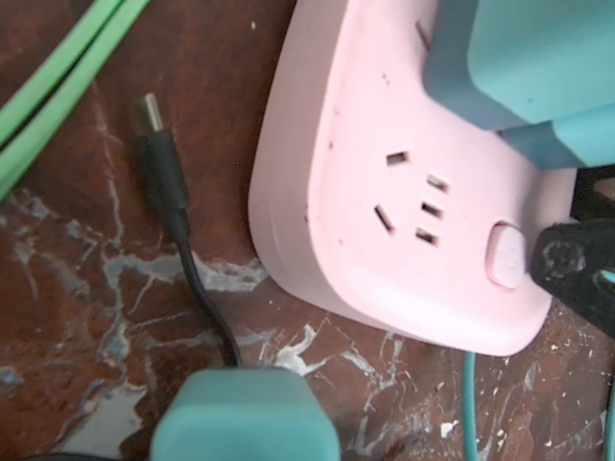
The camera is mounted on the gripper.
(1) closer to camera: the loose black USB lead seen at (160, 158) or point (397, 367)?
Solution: The loose black USB lead seen at (160, 158)
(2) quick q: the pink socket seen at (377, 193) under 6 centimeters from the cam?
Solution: No
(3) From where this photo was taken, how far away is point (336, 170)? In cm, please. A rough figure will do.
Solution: 10 centimeters
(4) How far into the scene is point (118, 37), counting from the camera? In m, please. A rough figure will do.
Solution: 0.09 meters
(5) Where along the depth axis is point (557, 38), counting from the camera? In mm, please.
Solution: 86 millimeters
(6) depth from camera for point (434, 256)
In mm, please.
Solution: 115 millimeters
